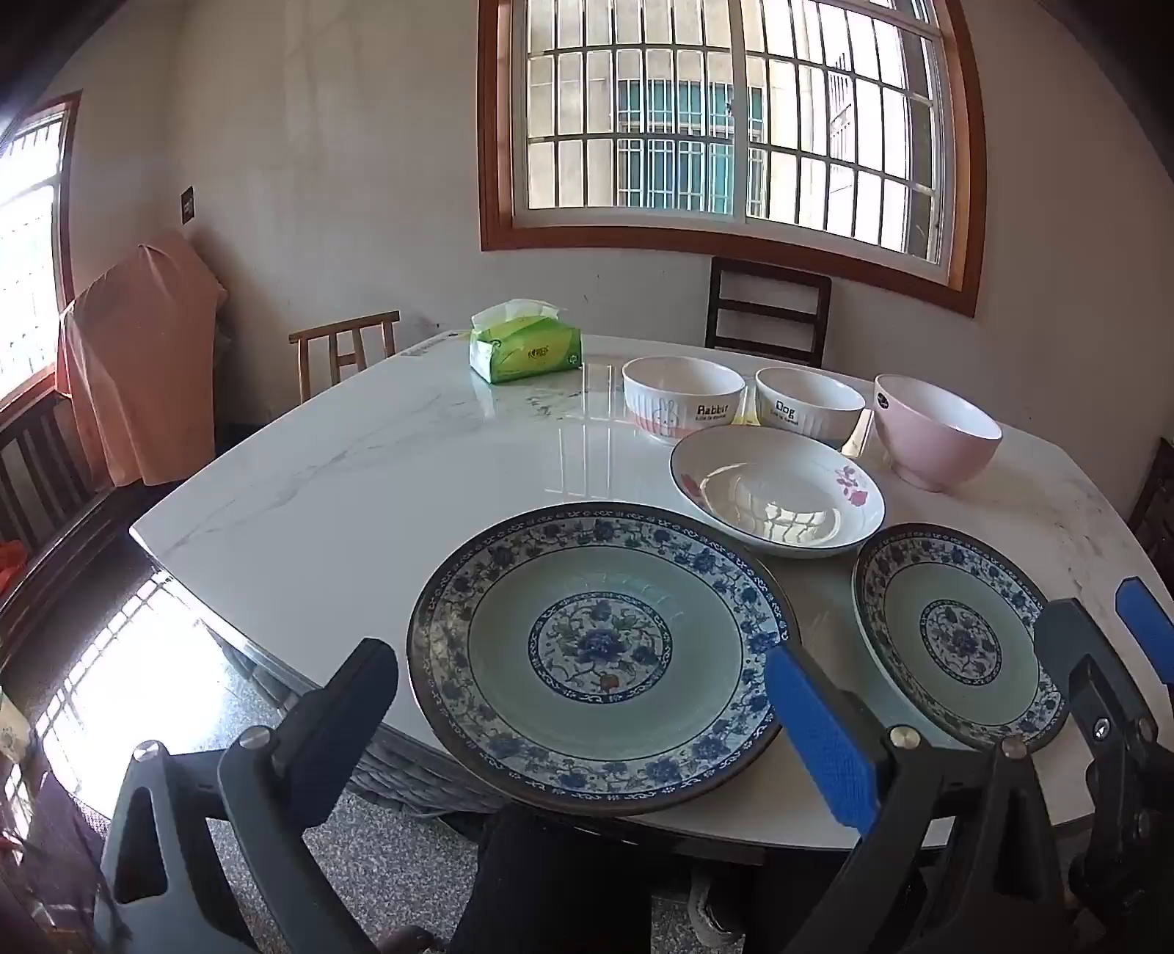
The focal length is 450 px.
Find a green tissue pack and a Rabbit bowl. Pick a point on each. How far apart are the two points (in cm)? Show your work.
Green tissue pack: at (525, 348), depth: about 53.1 cm
Rabbit bowl: at (682, 396), depth: about 34.7 cm
Offset in the image plane: about 18.3 cm
Depth offset = 53.1 - 34.7 = 18.4 cm
Total distance = sqrt(offset in the image plane^2 + depth offset^2) = sqrt(18.3^2 + 18.4^2) = 26.0 cm
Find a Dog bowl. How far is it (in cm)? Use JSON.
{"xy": [807, 408], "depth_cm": 34.0}
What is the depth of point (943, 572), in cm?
24.2
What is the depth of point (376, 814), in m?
0.67
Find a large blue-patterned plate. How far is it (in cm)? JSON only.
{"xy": [599, 652], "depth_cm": 21.5}
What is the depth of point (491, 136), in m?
0.96
